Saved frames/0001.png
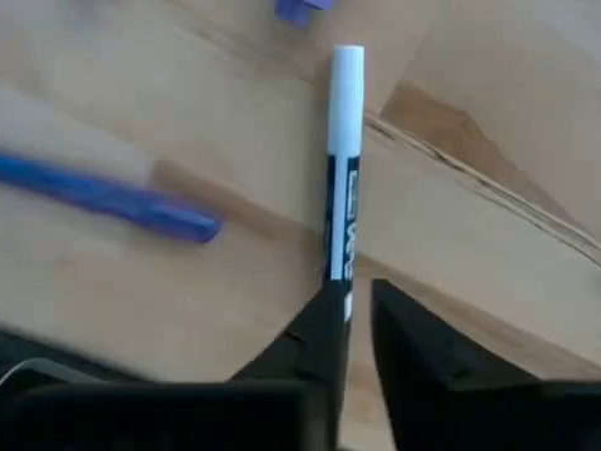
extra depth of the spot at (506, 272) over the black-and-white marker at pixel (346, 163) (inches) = 0.9
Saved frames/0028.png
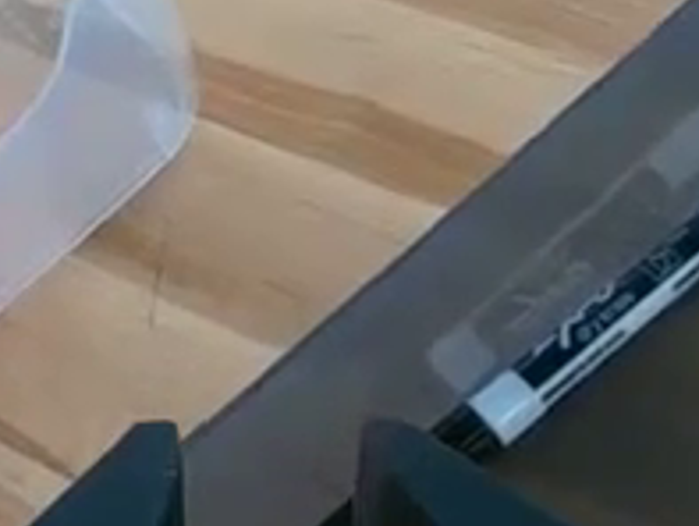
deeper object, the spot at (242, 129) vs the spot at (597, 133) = spot at (242, 129)
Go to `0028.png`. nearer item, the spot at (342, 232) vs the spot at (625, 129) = spot at (625, 129)
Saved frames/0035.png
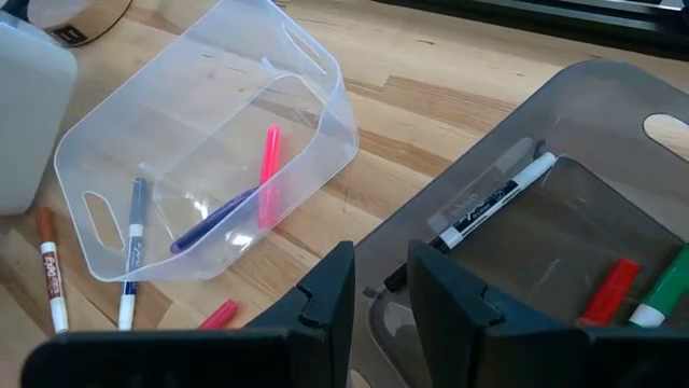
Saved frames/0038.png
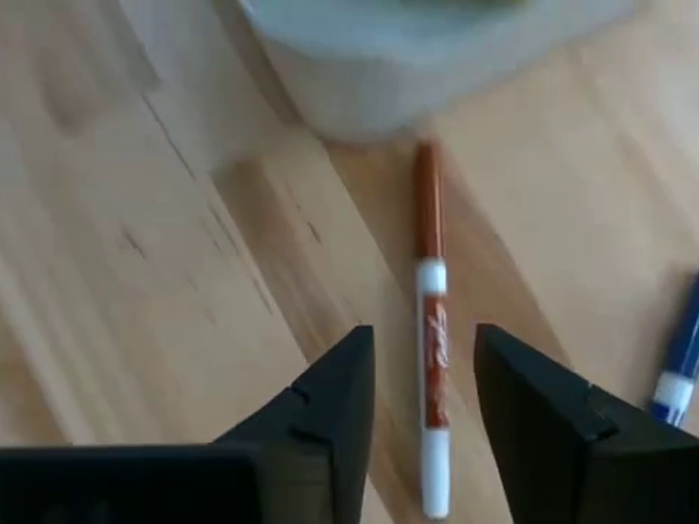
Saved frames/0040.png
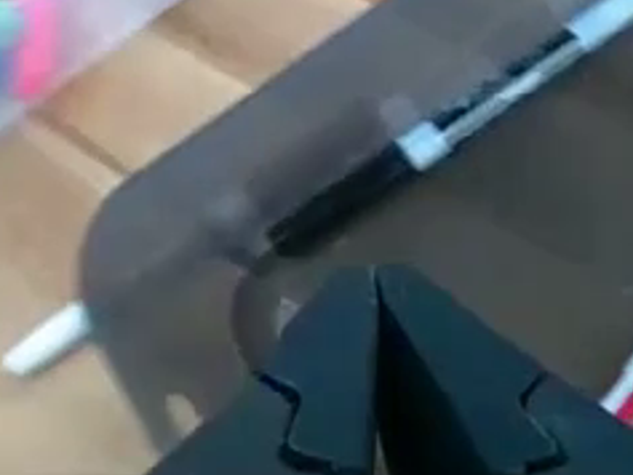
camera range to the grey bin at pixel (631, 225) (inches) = 9.7
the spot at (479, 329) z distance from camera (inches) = 3.4
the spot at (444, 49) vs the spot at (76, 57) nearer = spot at (444, 49)
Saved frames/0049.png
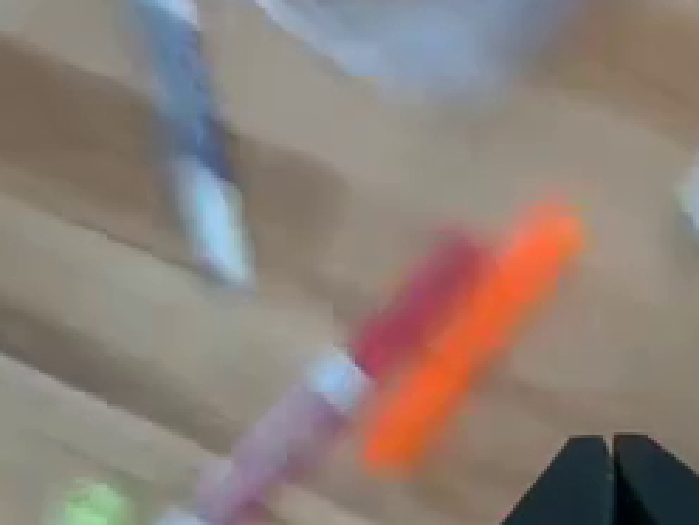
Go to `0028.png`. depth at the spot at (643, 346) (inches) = 9.4
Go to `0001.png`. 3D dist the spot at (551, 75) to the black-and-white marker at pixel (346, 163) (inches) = 2.6
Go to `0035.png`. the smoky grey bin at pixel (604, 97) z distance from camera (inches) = 6.9
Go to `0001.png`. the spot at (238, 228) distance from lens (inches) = 5.5
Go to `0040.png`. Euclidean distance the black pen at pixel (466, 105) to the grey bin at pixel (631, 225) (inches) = 2.2
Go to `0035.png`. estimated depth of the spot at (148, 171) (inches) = 13.2
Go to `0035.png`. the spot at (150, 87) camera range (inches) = 10.6
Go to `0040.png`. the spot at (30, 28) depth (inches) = 10.1
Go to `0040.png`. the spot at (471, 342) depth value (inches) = 3.2
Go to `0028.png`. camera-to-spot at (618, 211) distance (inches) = 9.5
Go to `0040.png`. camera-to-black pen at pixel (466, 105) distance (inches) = 9.9
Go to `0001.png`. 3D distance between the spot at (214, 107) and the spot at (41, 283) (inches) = 3.7
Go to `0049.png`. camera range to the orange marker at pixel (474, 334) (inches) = 9.9
